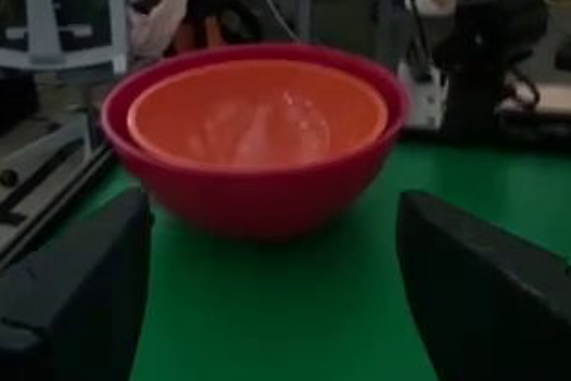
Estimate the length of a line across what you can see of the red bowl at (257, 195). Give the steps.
Real size ≈ 21.4 cm
Opposite edges: (110, 141), (394, 141)
Apparent size = 394 - 110 = 284 px
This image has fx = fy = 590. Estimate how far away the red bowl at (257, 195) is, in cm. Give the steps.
Depth = focal length · real size / apparent size = 590 · 21.4 / 284 = 44.5 cm
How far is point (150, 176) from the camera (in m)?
0.436
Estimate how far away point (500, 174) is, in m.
0.576
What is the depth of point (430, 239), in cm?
9.1
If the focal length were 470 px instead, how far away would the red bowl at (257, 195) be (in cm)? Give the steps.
Depth = focal length · real size / apparent size = 470 · 21.4 / 284 = 35.4 cm
